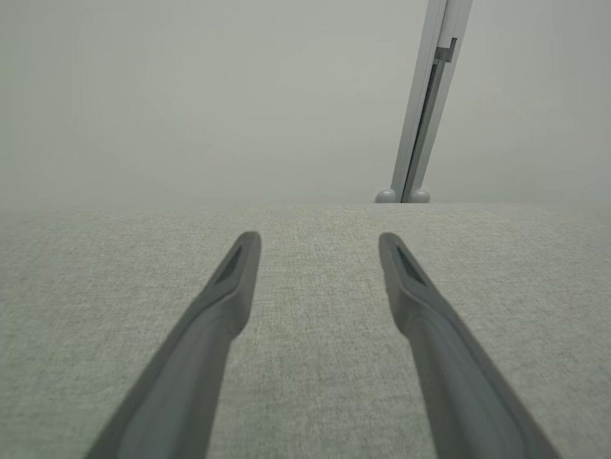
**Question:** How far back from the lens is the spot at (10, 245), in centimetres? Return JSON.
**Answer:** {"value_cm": 22}

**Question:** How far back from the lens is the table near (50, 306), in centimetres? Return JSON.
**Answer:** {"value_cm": 17}

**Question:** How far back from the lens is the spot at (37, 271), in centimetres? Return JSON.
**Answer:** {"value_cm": 19}

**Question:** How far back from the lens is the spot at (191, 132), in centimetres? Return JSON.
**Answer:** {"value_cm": 51}

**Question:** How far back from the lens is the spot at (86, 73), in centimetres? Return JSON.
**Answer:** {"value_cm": 45}

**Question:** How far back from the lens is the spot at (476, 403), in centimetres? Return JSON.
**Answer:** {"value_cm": 5}

